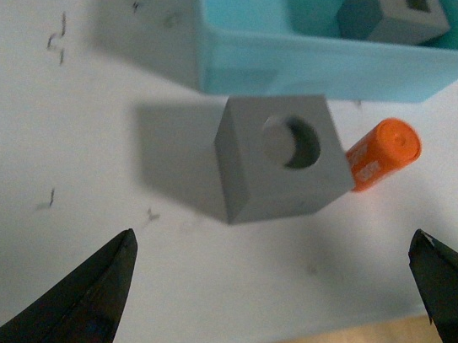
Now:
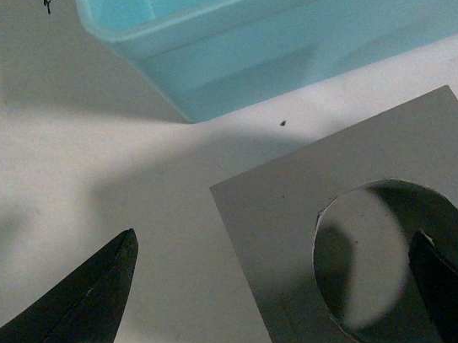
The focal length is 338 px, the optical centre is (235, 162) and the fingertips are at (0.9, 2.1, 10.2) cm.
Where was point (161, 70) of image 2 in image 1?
[215, 51]
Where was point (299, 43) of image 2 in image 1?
[272, 67]
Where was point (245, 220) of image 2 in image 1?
[241, 111]
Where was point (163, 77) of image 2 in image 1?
[213, 55]
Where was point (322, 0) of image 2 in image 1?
[288, 50]
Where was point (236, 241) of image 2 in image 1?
[235, 117]
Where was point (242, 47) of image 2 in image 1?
[251, 56]
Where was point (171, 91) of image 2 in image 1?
[211, 64]
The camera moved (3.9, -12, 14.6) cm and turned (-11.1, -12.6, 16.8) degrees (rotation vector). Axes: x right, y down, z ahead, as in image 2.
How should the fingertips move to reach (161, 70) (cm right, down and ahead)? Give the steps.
In image 1: (215, 51)
Lens distortion: small
With the camera's turn undone = (215, 51) rotated by (11.1, 12.6, -16.8) degrees = (246, -26)
Shift in y = -26 - 70 = -96 px
Pixels from centre = -26 - 162 = -188 px
Depth = (focal length * move down - pixels from centre * move ahead) / shift = (338 * (-12) - (-188) * 14.6) / (-96) = (-4056 - (-2744.8)) / (-96) = -1311.2 / (-96) = 13.7 cm
Right of the camera = (x - centre x) * depth / focal length = (161 - 235) * 13.7 / 338 = -3.0 cm
Down from the camera = (y - centre y) * depth / focal length = (70 - 162) * 13.7 / 338 = -3.7 cm
From the fingertips = (right, down, depth) - fingertips = (-3.0, -3.7, 13.7) - (0.9, 2.1, 10.2) = (-3.9, -5.8, 3.5) cm
Is that point where the fingertips would close? no
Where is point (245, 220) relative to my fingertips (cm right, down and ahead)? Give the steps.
In image 1: (241, 111)
Lens distortion: small
With the camera's turn undone = (241, 111) rotated by (11.1, 12.6, -16.8) degrees = (292, 29)
Shift in y = 29 - 220 = -191 px
Pixels from centre = 29 - 162 = -133 px
Depth = (focal length * move down - pixels from centre * move ahead) / shift = (338 * (-12) - (-133) * 14.6) / (-191) = (-4056 - (-1941.8)) / (-191) = -2114.2 / (-191) = 11.1 cm
Right of the camera = (x - centre x) * depth / focal length = (245 - 235) * 11.1 / 338 = 0.3 cm
Down from the camera = (y - centre y) * depth / focal length = (220 - 162) * 11.1 / 338 = 1.9 cm
From the fingertips = (right, down, depth) - fingertips = (0.3, 1.9, 11.1) - (0.9, 2.1, 10.2) = (-0.6, -0.2, 0.9) cm
Is that point where the fingertips would close? maybe
